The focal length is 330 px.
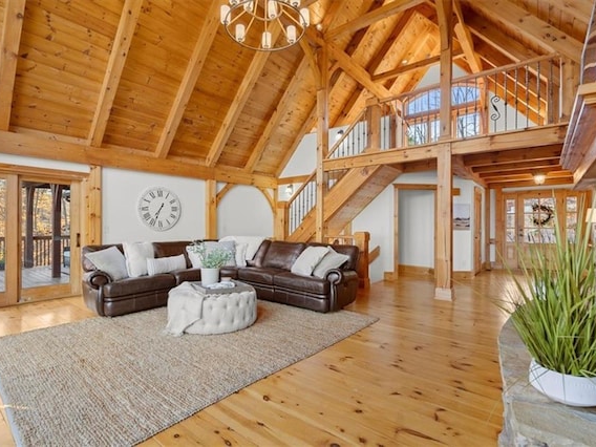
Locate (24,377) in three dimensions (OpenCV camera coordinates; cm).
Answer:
(-208, 117, 244)

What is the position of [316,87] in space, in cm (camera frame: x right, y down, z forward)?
(37, -283, 686)

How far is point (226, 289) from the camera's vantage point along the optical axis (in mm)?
3673

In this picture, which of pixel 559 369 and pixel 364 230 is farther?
pixel 364 230

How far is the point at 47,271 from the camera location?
519 centimetres

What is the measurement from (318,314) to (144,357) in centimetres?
214

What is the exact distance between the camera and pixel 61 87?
183 inches

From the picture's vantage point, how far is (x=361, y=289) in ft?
19.3

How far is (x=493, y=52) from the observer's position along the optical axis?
6.40m

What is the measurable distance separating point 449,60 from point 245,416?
17.7 ft

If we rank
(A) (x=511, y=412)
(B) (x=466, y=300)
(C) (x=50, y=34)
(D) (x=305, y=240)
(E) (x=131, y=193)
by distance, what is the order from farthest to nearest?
1. (D) (x=305, y=240)
2. (E) (x=131, y=193)
3. (B) (x=466, y=300)
4. (C) (x=50, y=34)
5. (A) (x=511, y=412)

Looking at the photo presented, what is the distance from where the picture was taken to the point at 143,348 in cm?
304

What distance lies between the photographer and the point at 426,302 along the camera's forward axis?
4.95 metres

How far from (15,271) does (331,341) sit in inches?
186

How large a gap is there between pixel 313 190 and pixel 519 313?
20.3 feet

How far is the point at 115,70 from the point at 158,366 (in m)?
4.21

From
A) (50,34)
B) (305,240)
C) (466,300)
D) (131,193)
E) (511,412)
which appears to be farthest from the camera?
(305,240)

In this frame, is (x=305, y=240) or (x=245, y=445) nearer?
(x=245, y=445)

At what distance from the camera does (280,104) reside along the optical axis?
282 inches

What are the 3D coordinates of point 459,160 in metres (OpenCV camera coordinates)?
(2.65, -1.05, 5.50)

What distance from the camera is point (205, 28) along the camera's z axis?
4967mm

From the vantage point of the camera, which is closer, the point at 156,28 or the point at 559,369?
the point at 559,369

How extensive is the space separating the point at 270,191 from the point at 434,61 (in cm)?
480
